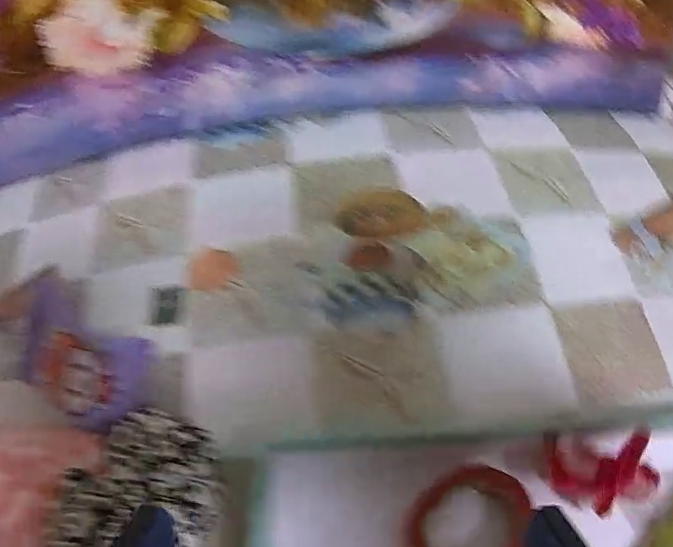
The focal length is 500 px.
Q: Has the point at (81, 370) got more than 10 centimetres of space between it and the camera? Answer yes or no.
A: Yes
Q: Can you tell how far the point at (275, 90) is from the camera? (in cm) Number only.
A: 33.8
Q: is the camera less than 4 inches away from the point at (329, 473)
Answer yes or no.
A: No
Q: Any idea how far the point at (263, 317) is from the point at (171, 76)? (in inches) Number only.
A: 7.5
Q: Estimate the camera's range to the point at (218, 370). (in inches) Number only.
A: 9.7
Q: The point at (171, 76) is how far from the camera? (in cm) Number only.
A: 32.0
